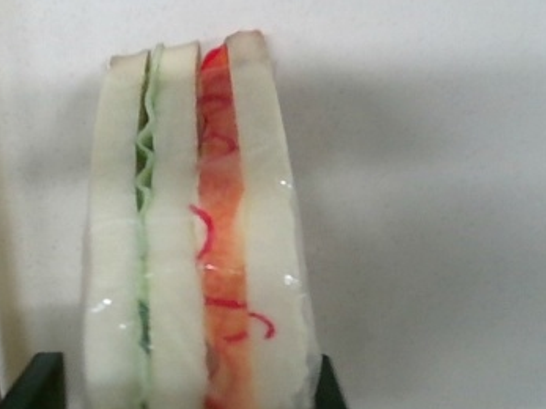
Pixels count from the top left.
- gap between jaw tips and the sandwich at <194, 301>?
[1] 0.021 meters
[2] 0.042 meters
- [2] 0.042 meters
